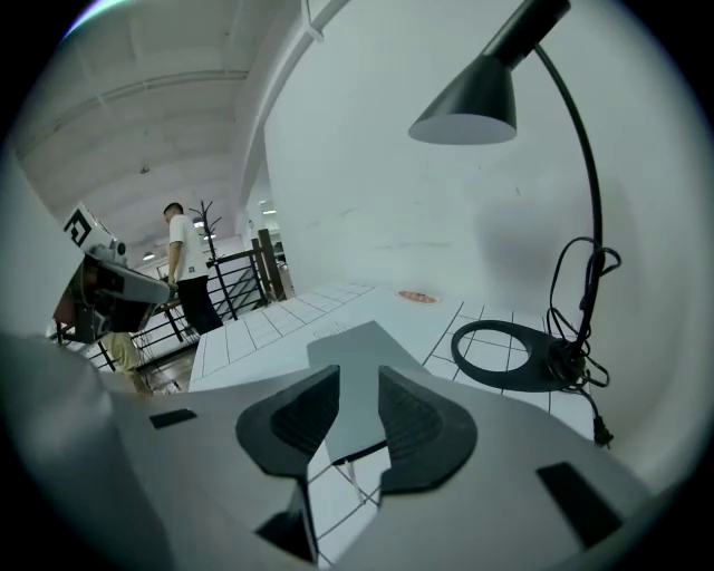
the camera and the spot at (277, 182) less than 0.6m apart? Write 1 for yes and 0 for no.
0
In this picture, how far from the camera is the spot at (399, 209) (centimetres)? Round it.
approximately 47cm
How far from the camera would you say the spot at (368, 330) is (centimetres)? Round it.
approximately 36cm
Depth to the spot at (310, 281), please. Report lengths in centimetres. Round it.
approximately 113cm
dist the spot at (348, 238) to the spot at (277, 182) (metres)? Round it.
approximately 1.02m
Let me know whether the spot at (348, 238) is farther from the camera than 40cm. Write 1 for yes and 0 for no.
1
